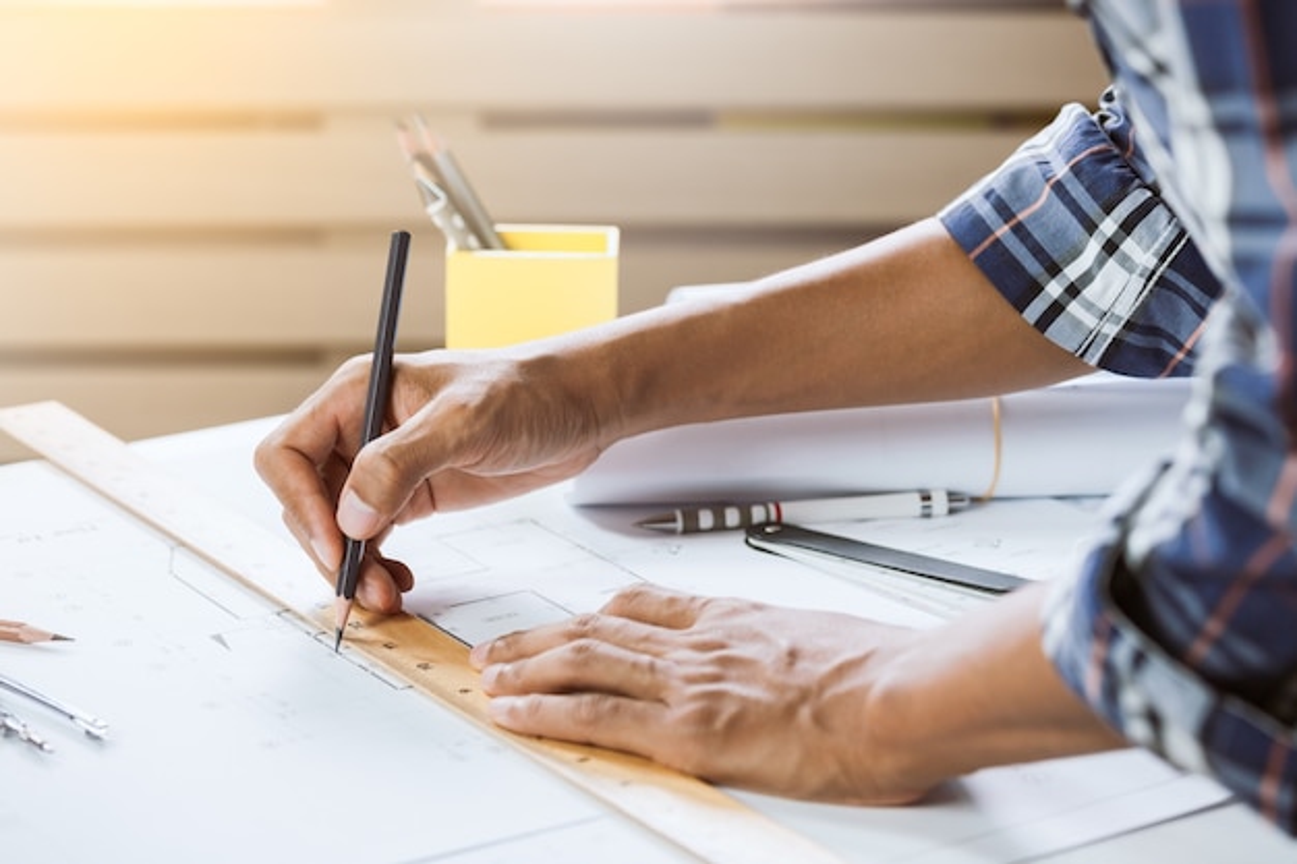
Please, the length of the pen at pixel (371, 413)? 0.18 meters
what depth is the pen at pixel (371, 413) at 1.19 meters
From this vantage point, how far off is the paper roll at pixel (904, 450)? 1.27 meters
